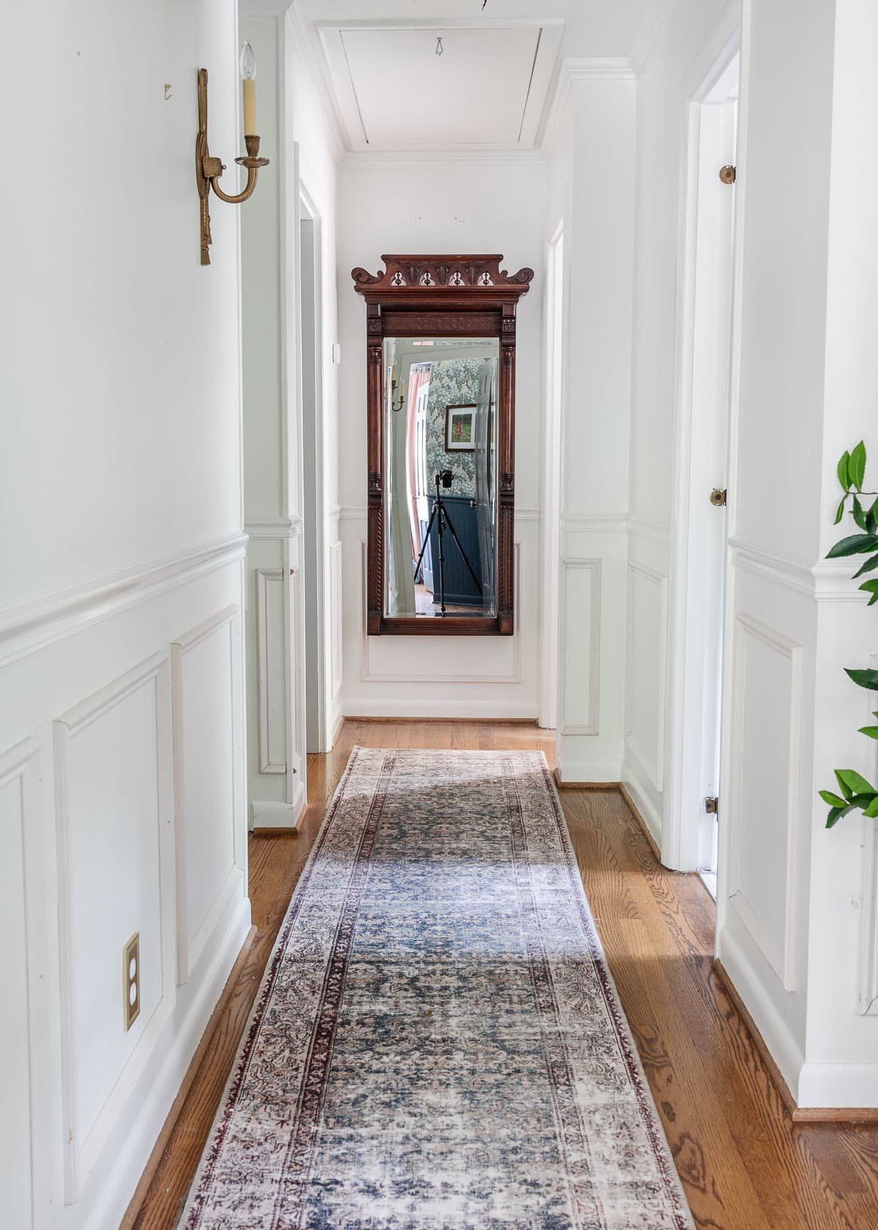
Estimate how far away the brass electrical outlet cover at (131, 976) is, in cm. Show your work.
Opposite edges: (131, 937), (132, 1026)
Physical size: about 14.4 cm
Apparent size = sqrt((132 - 131)^2 + (1026 - 937)^2) = 89 px
Focal length: about 1120 px
Depth = focal length * physical size / apparent size = 1120 * 14.4 / 89 = 181.2 cm
